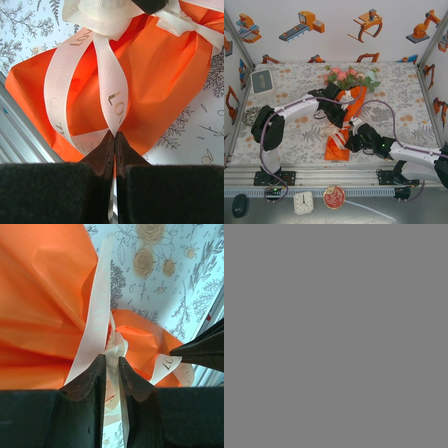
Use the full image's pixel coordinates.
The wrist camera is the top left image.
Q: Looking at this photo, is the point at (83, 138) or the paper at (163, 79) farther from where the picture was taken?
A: The point at (83, 138)
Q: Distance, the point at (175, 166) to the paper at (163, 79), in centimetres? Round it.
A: About 10 cm
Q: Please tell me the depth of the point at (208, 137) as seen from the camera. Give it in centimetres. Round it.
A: About 16 cm
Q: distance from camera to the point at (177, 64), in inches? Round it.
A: About 5 in
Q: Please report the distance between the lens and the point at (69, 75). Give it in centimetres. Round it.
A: About 12 cm
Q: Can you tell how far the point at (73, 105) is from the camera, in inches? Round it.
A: About 5 in
